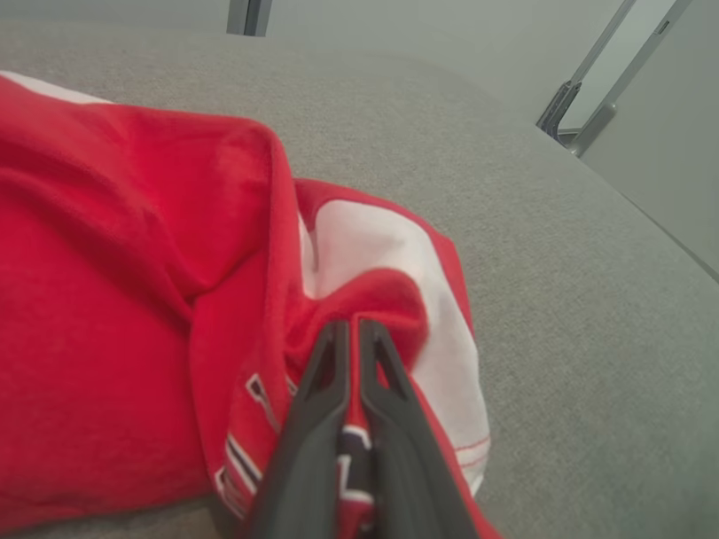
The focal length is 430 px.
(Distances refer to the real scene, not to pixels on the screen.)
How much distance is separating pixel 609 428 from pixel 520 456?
66mm

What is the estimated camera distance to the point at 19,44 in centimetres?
20.9

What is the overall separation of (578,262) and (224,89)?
9.47 inches

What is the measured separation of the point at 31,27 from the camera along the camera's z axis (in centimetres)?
22.4

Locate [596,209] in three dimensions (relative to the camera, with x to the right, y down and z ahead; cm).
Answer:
(19.4, -4.9, 36.1)

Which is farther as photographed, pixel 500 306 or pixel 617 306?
pixel 617 306

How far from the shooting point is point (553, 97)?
1205mm

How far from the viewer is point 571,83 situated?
1170mm

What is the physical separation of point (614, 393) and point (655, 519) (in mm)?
61

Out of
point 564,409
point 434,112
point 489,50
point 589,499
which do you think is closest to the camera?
point 589,499

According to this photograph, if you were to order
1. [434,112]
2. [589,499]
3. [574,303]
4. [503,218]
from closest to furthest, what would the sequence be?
[589,499] < [574,303] < [503,218] < [434,112]

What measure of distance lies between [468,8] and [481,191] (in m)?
0.763

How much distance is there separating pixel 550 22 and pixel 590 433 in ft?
3.521

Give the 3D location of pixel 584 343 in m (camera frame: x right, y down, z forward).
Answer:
(0.122, 0.040, 0.234)

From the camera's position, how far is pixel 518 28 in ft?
3.200

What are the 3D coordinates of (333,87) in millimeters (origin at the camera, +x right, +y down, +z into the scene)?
(-17, -123, 305)

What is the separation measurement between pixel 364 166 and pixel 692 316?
26.9cm

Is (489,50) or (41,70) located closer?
(41,70)

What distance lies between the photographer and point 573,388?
20.8 cm

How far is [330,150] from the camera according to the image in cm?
24.5

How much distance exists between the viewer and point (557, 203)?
33.1 centimetres

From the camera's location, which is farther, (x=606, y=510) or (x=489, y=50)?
(x=489, y=50)

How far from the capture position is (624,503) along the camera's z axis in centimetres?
18.3
